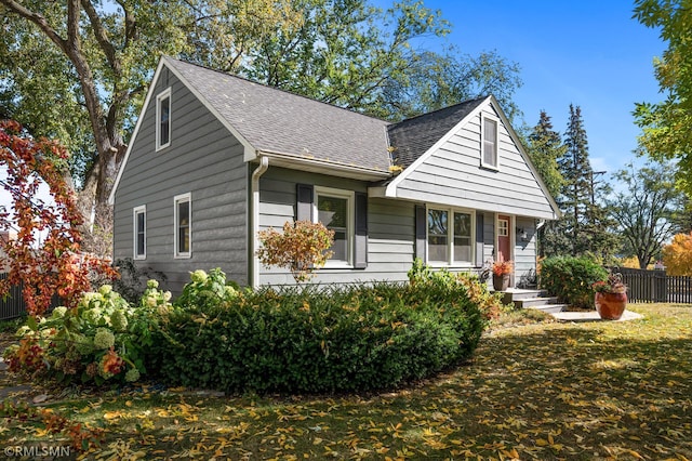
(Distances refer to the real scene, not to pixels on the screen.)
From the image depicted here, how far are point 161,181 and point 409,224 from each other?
6.55 metres

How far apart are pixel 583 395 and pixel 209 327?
4.46 meters

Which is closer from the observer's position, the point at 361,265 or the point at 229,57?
the point at 361,265

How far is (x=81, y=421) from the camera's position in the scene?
4012mm

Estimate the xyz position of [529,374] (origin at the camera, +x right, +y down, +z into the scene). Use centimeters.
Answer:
(251, 197, 576)

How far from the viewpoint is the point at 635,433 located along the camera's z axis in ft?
12.6

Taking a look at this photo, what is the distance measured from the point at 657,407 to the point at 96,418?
18.9 ft

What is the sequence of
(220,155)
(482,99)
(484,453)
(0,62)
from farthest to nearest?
(0,62)
(482,99)
(220,155)
(484,453)

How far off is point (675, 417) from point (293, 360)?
3.97 meters

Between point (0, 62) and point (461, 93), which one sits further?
point (461, 93)

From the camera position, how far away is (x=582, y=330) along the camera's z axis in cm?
902

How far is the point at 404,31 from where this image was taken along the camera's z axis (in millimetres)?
22594

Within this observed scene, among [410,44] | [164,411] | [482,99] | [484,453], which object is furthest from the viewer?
[410,44]

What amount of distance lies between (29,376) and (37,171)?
3974 millimetres

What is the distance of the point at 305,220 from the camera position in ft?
27.0

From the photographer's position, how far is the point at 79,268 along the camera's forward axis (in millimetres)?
3404

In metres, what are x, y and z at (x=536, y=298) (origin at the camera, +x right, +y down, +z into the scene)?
(5.54, 1.96, 12.22)

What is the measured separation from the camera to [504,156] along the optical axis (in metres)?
12.7

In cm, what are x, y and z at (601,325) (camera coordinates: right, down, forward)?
(589, 218, 970)

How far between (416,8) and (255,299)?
2178 centimetres

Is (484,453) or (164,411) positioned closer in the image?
(484,453)

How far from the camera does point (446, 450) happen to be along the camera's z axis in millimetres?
3486

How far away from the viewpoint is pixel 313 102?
39.8 ft
